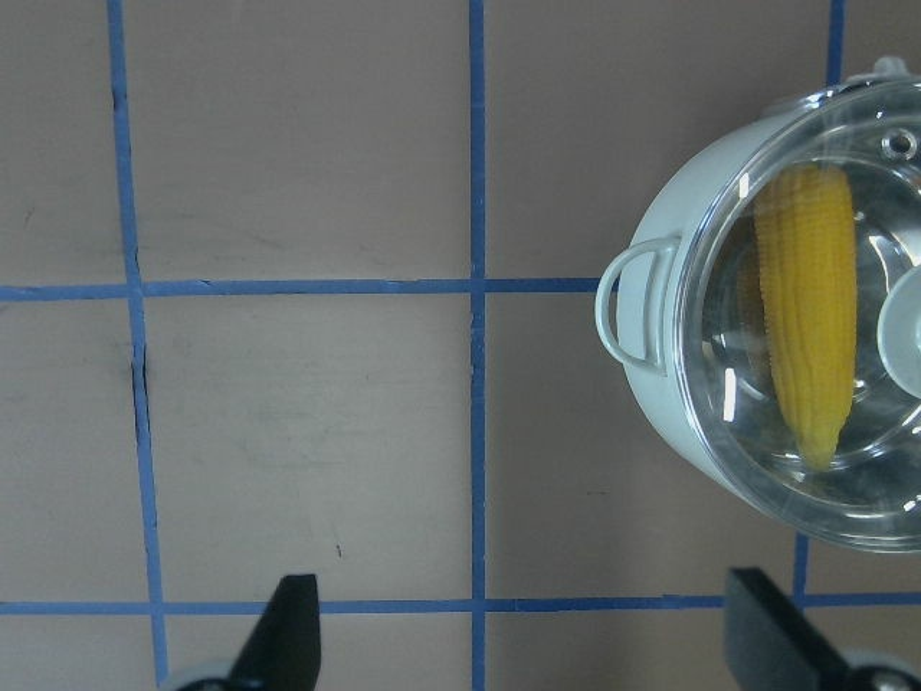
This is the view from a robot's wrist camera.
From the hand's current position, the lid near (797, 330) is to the right.
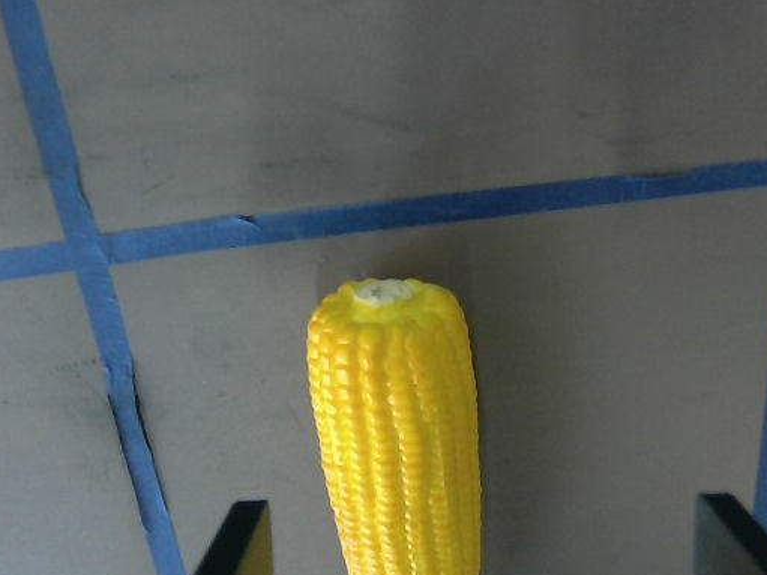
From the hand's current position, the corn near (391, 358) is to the left.
